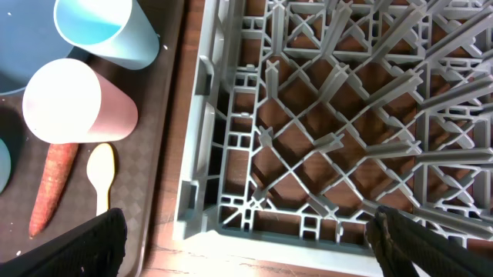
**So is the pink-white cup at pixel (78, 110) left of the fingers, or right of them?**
left

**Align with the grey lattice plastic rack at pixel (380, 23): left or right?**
right

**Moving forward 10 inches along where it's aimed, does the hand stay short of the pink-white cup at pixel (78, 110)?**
no

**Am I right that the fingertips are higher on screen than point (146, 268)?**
yes

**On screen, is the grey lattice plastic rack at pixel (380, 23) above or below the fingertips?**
above

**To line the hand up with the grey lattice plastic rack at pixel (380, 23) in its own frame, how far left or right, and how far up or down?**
right 5.8 inches, then up 2.8 inches

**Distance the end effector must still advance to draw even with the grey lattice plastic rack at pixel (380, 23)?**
8.8 inches

